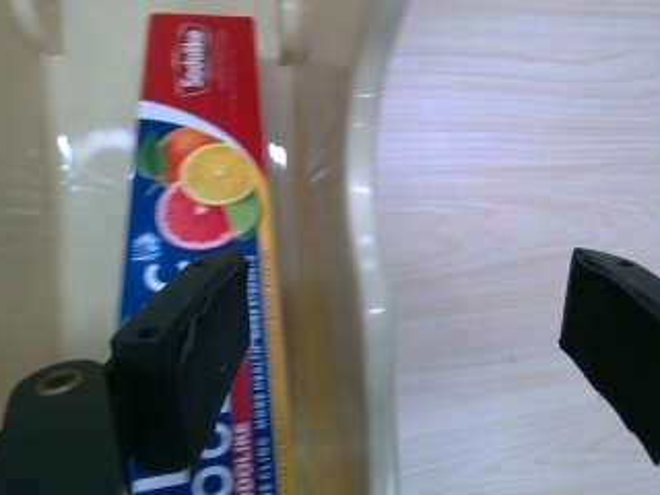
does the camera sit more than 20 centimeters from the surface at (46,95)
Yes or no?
Yes.

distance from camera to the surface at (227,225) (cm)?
Somewhere near 18.0 centimeters.

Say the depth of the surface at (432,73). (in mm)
Somewhere near 304 millimeters.

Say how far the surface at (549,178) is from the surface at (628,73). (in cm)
About 10.7 centimeters, straight-line.

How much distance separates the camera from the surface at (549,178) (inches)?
I'd say 12.7 inches.

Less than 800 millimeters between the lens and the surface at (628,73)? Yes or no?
Yes.

